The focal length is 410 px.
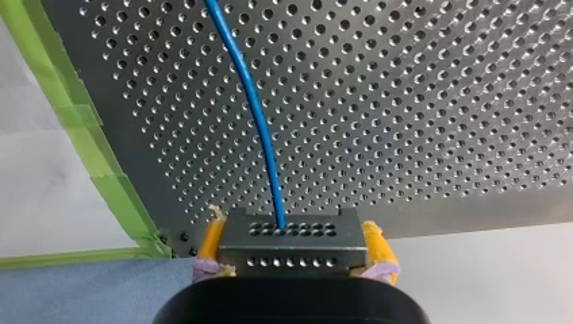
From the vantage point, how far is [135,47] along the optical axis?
35.8 cm

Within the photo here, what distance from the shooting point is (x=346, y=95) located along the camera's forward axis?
379 mm

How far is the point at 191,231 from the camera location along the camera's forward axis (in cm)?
51.7

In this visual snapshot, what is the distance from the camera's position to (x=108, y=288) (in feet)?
2.12

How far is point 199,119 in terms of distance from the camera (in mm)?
406

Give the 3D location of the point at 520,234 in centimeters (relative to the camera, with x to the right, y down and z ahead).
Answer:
(30.4, 8.0, 53.4)

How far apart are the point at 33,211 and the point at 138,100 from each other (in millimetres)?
241

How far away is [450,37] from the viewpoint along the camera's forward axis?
0.34 metres

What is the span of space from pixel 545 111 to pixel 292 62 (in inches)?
9.45

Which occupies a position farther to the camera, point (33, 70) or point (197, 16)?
point (33, 70)

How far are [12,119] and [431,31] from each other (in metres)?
0.41

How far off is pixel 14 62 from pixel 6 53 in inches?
0.40

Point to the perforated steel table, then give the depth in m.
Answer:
(438, 101), 0.379 m

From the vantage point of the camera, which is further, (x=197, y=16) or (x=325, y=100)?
(x=325, y=100)

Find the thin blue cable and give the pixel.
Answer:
[257, 115]

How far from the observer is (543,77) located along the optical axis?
359 millimetres

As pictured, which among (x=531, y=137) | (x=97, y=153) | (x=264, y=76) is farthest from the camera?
(x=97, y=153)

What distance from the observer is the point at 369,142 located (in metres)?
0.41

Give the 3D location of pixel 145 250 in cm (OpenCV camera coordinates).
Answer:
(-19.4, 10.5, 55.5)
